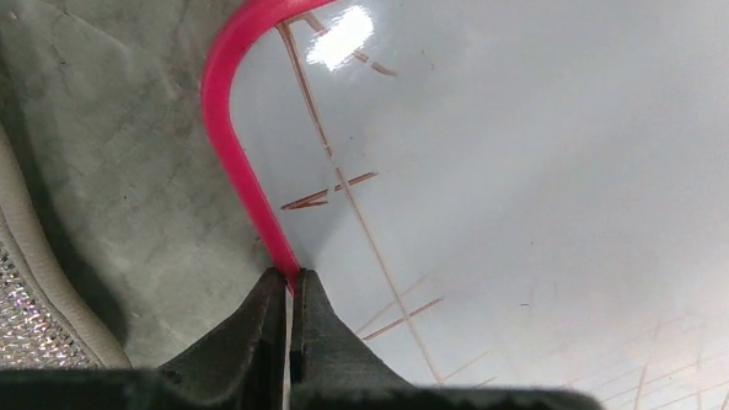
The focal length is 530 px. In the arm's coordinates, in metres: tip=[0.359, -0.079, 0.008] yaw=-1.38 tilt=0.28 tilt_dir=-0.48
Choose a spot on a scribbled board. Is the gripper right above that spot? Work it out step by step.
Scribbled board: at (531, 134)
Going straight down, the gripper lands at: (291, 268)
Gap right in the image ≈ 0.063 m
Gap up in the image ≈ 0.039 m
Image right, in the arm's axes = (cos(yaw), sin(yaw)) = (cos(-1.38), sin(-1.38)) = (0.190, -0.982)
Image up, in the arm's axes = (-sin(yaw), cos(yaw)) = (0.982, 0.190)
Move = gap right × image right + gap up × image up = 0.063 × (0.190, -0.982) + 0.039 × (0.982, 0.190) = (0.050, -0.054) m
Target = tip + move = (0.359, -0.079) + (0.050, -0.054) = (0.409, -0.133) m
Length of the move = √(0.050² + (-0.054)²) = 0.074 m
Lined up (within 0.02 m)? 0.074 ≥ 0.02, so no
